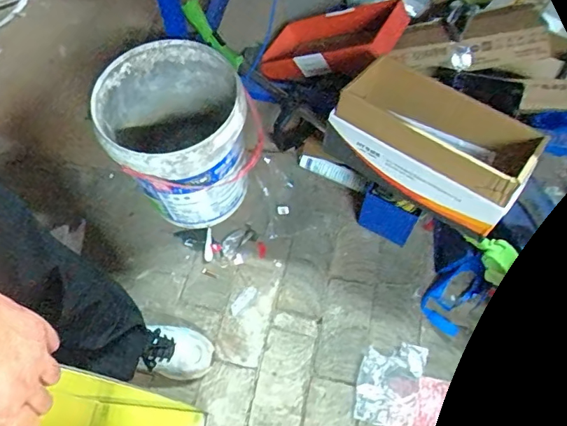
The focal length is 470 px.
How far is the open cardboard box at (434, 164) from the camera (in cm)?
98.6
